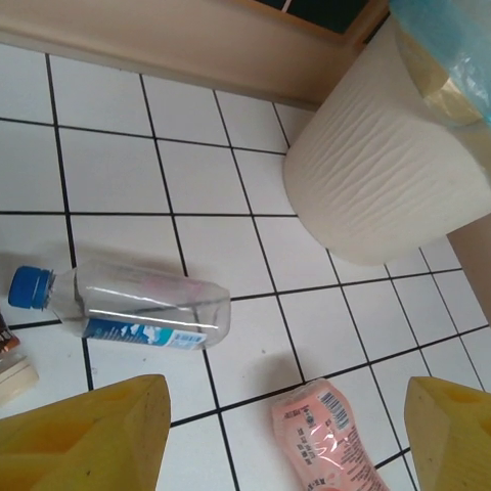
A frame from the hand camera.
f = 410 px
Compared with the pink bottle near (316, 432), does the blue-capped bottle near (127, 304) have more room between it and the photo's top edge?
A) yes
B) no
B) no
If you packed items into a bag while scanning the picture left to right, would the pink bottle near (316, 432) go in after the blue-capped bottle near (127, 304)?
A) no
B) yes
B) yes
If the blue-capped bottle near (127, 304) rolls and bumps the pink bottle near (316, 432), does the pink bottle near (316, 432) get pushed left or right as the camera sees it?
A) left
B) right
B) right
